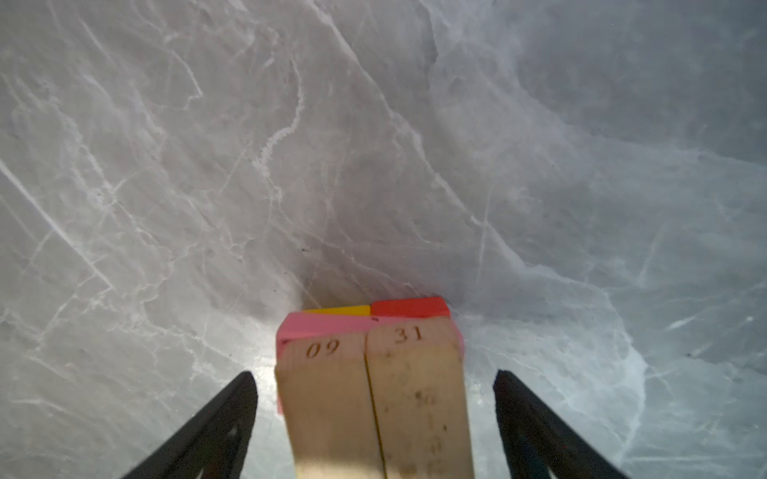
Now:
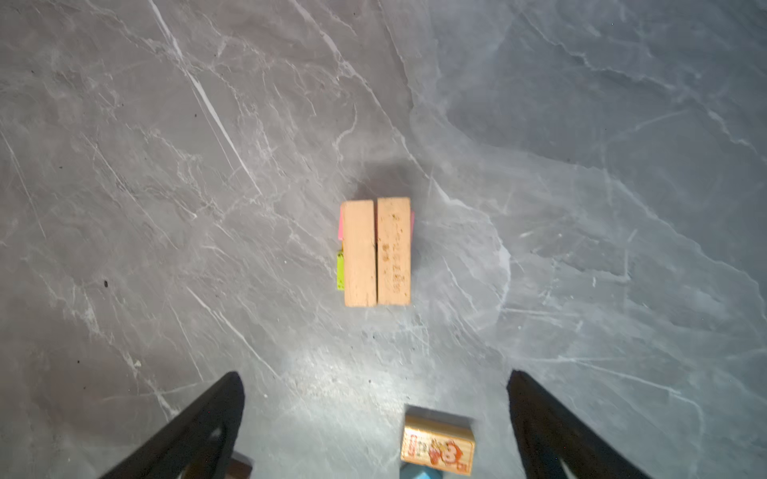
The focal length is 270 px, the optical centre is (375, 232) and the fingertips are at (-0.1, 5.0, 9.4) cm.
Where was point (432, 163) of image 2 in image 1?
[486, 191]
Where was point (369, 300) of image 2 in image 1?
out of view
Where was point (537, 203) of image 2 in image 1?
[709, 260]
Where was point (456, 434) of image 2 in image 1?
out of view
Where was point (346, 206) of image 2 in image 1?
[294, 381]
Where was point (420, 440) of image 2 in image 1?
out of view
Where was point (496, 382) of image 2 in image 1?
out of view
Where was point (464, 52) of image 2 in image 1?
out of view
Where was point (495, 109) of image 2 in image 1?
[632, 51]
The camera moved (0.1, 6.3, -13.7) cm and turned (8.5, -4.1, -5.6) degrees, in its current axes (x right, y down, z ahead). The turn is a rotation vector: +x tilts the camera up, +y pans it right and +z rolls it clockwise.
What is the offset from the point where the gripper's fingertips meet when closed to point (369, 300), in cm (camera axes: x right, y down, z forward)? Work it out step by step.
Match in image 1: out of view, so can't triangulate
Depth ≈ 20.2 cm
Right of the camera ≈ -0.4 cm
Down from the camera ≈ 4.8 cm
From the fingertips = (right, down, depth) − fingertips = (-0.4, 4.8, 20.2) − (-0.1, 5.0, 9.4) = (-0.3, -0.2, 10.8) cm
If I closed now, would that point be between the fingertips? no
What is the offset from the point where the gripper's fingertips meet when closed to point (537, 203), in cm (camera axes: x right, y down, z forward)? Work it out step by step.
Match in image 1: (709, 260)
Lens distortion: small
Corrected for the turn = (709, 260) rotated by (-8.5, 4.1, 5.6) degrees = (771, 345)
Parallax in x = 771 − 537 = 234 px
Pixels from centre = 771 − 375 = 396 px
Depth = (focal length × move right − pixels from centre × move ahead) ÷ parallax = (270 × 0.1 − 396 × (-13.7)) ÷ 234 = (27 − (-5425.2)) ÷ 234 = 5452.2 ÷ 234 = 23.3 cm
Right of the camera ≈ 14.0 cm
Down from the camera ≈ -2.3 cm
From the fingertips = (right, down, depth) − fingertips = (14.0, -2.3, 23.3) − (-0.1, 5.0, 9.4) = (14.1, -7.3, 13.9) cm
If I closed now, would that point be between the fingertips? no
